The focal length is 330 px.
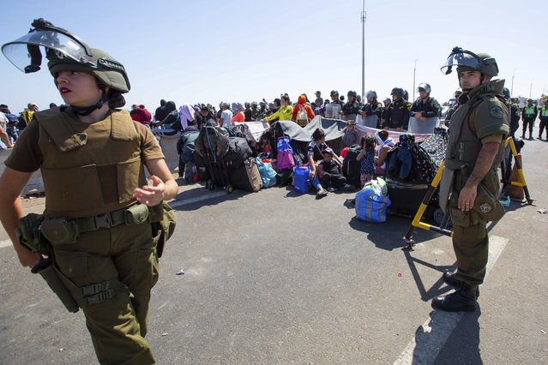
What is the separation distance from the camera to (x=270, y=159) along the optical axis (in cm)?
840

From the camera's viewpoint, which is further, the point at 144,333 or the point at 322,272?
the point at 322,272

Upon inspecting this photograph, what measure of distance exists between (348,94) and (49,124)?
1011 cm

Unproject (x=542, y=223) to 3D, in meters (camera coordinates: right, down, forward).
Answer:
(3.74, 0.57, 4.65)

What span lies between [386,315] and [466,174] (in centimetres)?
132

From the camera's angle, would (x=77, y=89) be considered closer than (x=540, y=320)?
Yes

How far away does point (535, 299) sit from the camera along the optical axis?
2908 mm

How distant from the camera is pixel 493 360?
2.26 m

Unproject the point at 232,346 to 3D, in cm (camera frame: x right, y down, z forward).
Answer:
(-31, 122, 248)

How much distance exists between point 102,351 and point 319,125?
8.67 metres

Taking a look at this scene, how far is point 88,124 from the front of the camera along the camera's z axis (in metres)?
1.70

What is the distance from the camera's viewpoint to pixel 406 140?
4.84 meters

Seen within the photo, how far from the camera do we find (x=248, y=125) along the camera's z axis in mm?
10055

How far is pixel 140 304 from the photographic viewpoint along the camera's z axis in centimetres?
191

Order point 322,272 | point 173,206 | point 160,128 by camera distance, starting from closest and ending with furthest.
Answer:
point 322,272
point 173,206
point 160,128

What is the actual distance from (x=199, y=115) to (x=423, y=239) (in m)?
7.04

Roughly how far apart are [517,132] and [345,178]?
1607 cm

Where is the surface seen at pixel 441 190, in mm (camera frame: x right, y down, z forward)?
(1470, 72, 2934)

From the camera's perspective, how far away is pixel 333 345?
2447mm

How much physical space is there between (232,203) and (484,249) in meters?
4.32

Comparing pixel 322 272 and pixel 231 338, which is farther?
pixel 322 272

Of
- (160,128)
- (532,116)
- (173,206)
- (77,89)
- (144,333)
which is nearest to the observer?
(77,89)

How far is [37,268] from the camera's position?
1690mm
